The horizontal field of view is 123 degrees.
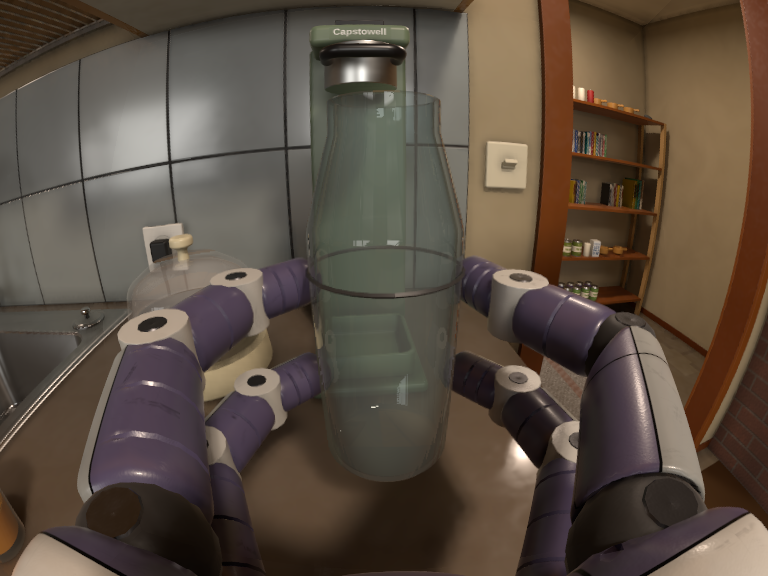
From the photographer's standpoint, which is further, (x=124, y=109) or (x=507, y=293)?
(x=124, y=109)

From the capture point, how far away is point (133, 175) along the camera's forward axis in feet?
1.64

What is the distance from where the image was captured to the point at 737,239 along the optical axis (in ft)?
4.84

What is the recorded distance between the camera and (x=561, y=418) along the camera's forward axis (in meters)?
0.14

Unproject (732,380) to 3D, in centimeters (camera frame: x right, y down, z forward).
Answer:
(143.4, 38.0, 94.1)

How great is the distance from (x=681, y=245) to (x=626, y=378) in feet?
9.51

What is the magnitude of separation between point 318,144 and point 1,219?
79.7cm

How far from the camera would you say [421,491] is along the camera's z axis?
241 mm

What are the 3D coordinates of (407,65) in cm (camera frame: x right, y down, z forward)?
(3.7, -35.2, 49.2)

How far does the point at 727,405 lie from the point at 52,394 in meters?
2.10

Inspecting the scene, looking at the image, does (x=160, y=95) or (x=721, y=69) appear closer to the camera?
(x=160, y=95)

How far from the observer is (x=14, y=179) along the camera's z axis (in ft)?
1.46

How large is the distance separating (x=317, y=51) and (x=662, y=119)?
2980 mm

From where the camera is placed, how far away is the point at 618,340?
0.09 metres

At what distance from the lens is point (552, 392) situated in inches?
65.21

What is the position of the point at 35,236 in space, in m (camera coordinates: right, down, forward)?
(-0.739, -0.109, 0.498)

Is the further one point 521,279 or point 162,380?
point 521,279

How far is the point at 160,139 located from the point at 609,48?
3000 millimetres

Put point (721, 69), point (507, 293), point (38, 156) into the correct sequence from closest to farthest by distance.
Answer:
1. point (507, 293)
2. point (38, 156)
3. point (721, 69)

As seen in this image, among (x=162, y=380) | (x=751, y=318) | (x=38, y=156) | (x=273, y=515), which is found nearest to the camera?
(x=162, y=380)

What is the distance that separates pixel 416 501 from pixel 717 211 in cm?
269.1

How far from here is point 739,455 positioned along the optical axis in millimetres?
882

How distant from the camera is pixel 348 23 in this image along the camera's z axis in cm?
29.1
